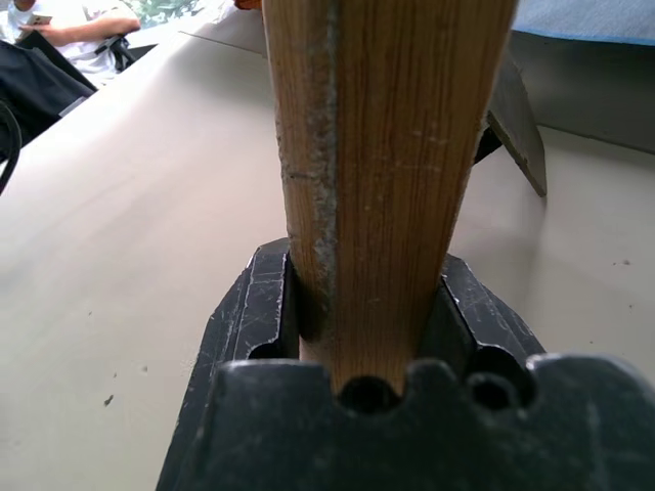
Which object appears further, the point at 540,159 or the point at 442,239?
the point at 540,159

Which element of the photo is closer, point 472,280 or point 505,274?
point 472,280

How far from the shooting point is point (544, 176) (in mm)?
159

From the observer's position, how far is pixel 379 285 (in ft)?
0.241

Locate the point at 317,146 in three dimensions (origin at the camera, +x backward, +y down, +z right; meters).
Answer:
(-0.060, -0.015, -0.001)

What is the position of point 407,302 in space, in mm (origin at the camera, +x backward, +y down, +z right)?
(-78, 11, 16)

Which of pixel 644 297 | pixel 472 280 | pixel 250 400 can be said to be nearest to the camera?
pixel 250 400

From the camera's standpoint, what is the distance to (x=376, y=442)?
0.049 metres

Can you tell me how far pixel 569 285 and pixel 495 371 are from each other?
85 mm

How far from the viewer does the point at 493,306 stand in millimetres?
71

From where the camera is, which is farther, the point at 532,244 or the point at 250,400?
the point at 532,244

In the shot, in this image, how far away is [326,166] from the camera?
61 millimetres

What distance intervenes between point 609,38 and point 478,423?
0.194 meters

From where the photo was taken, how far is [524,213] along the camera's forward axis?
156 millimetres

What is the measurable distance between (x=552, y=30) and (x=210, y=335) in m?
0.211

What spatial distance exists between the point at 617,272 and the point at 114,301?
0.794 ft

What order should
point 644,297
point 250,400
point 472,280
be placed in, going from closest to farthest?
point 250,400, point 472,280, point 644,297

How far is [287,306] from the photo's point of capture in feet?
0.234

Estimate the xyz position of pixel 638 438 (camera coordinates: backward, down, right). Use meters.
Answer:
(-0.048, 0.023, 0.038)

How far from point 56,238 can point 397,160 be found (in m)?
0.331

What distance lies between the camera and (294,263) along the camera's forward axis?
80mm

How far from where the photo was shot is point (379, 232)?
0.216 ft
